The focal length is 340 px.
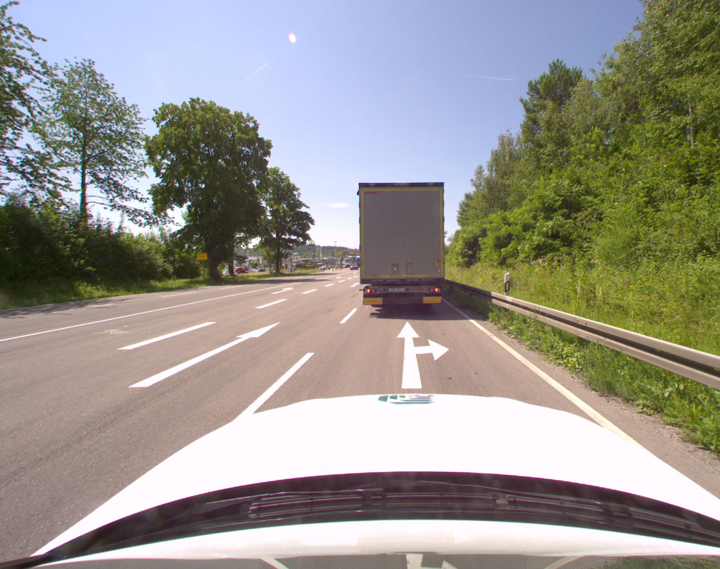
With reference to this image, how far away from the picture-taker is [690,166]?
1016cm

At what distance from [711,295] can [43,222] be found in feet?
102

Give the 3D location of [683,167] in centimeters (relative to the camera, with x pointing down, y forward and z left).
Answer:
(-400, 1030, -1124)

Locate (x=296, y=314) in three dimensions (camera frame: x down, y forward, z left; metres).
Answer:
(0.93, 11.25, 1.96)

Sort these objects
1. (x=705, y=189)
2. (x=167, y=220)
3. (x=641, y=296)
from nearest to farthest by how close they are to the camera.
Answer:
(x=641, y=296) < (x=705, y=189) < (x=167, y=220)

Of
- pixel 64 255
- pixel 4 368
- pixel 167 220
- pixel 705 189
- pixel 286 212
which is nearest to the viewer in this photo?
pixel 4 368

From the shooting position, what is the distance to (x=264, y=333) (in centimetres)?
820

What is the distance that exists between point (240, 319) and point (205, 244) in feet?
98.5

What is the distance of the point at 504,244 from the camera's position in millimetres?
22034

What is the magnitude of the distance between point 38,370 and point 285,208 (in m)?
50.0

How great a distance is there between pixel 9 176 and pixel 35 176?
6.15 feet

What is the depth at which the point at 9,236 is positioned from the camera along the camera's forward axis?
2111 cm

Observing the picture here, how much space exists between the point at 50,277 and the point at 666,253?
30.3m

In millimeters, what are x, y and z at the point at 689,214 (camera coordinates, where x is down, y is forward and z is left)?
(-1891, 8253, -9133)

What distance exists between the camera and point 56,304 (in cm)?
1758

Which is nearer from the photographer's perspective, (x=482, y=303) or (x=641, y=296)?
(x=641, y=296)

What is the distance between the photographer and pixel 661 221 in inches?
365

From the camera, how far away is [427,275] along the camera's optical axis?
1000 centimetres

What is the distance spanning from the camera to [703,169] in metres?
9.45

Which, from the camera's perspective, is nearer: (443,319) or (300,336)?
(300,336)

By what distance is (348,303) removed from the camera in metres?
13.9

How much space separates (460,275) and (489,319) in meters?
20.2

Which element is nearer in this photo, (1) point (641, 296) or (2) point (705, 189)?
(1) point (641, 296)
